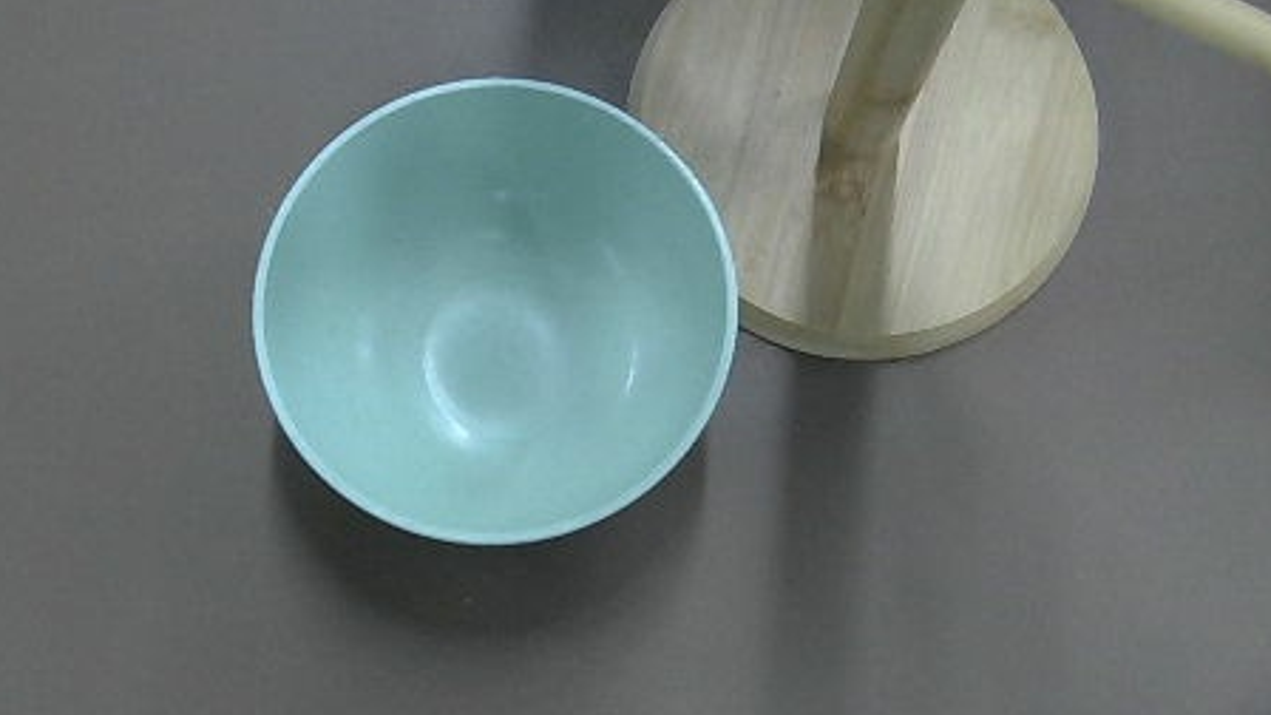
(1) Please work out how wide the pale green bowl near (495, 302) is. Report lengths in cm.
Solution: Approx. 13.4 centimetres
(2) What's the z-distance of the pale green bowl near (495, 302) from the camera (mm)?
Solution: Approx. 414 millimetres
